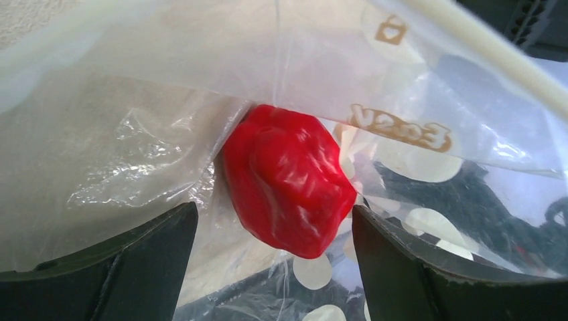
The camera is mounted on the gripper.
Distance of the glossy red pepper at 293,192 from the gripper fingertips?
0.7 inches.

